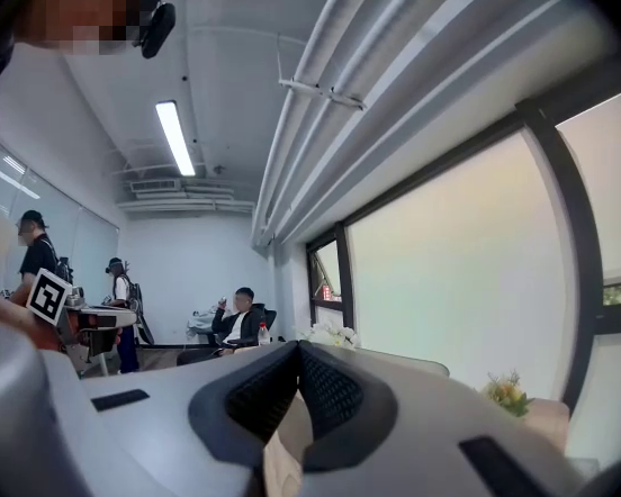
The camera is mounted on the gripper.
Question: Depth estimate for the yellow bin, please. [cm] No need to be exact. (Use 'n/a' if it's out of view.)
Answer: n/a

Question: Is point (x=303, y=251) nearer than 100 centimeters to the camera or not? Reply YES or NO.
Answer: NO

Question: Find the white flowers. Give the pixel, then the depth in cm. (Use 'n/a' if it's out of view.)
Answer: (x=329, y=333), 41 centimeters

